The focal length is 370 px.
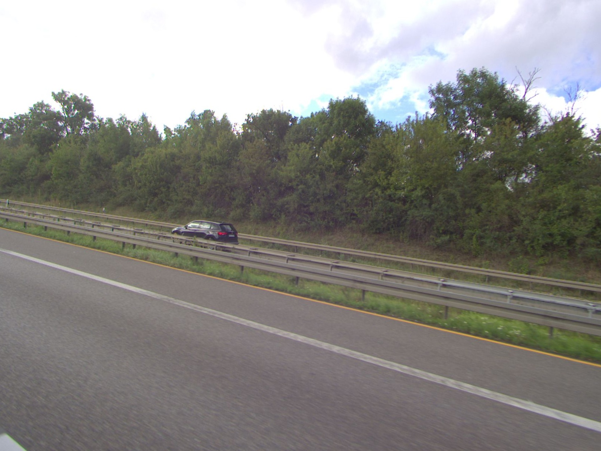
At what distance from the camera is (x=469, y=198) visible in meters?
26.2

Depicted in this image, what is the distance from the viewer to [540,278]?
19.1 meters

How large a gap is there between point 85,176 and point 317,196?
3068 cm

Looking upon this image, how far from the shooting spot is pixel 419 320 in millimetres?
8506

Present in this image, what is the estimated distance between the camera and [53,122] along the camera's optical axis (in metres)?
61.5

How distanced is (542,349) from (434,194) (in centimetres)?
1979

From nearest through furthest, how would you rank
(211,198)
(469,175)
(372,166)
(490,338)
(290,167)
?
(490,338) < (469,175) < (372,166) < (290,167) < (211,198)

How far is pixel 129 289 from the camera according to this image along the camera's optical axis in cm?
742

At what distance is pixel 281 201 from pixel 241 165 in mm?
5038

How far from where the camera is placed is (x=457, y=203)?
2477 cm

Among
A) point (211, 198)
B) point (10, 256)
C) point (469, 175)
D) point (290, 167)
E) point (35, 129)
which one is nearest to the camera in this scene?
point (10, 256)

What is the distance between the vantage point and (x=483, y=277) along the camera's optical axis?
2127 centimetres

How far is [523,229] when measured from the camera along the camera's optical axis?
2152cm

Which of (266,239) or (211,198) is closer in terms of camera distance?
(266,239)

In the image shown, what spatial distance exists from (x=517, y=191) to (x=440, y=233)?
5.09 meters

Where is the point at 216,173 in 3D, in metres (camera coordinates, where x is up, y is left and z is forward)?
(4.74, 7.89, 34.61)

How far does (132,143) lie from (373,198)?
108ft

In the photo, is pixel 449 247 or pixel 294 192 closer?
pixel 449 247

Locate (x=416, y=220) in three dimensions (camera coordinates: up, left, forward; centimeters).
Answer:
(33, -764, 2509)

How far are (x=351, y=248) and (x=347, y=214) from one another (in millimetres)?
5221

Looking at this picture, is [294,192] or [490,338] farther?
[294,192]

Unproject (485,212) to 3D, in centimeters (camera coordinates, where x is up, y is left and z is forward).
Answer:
(77, -1142, 2361)

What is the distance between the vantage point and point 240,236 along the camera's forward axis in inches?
794
